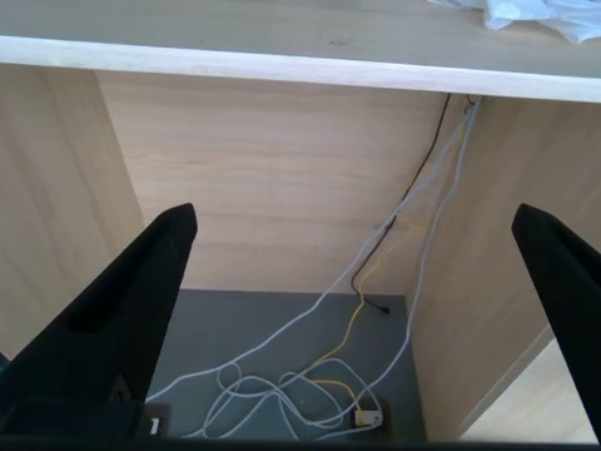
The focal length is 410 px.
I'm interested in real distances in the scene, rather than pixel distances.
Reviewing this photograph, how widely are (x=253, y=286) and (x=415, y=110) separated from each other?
2.260 feet

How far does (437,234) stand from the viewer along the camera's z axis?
0.989 m

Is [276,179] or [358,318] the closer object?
[276,179]

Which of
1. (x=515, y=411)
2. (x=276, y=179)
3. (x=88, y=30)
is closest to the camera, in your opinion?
(x=88, y=30)

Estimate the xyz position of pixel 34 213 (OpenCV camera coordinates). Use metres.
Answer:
(-0.402, -0.017, 0.672)

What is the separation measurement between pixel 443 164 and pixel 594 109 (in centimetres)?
40.7

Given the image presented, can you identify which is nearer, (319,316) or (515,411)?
(515,411)

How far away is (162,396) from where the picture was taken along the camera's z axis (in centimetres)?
107.7

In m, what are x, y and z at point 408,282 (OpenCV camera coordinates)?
(0.318, 0.169, 1.215)

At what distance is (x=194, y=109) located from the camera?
863 millimetres

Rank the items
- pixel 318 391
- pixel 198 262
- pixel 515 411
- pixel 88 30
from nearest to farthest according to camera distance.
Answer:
pixel 88 30 → pixel 515 411 → pixel 318 391 → pixel 198 262

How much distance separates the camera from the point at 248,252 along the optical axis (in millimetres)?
1154

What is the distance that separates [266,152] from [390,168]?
276 millimetres

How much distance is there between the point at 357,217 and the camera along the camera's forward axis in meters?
1.043

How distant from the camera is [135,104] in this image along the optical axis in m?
0.861

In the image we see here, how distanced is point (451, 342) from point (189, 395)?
2.152ft

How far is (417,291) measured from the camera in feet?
3.725

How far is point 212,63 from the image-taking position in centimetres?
28.4

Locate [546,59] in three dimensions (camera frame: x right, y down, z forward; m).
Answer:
(0.180, -0.121, 0.300)

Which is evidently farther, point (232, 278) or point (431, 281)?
point (232, 278)

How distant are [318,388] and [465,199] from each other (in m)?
0.604

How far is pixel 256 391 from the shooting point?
1084 mm

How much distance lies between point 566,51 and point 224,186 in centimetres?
77.9
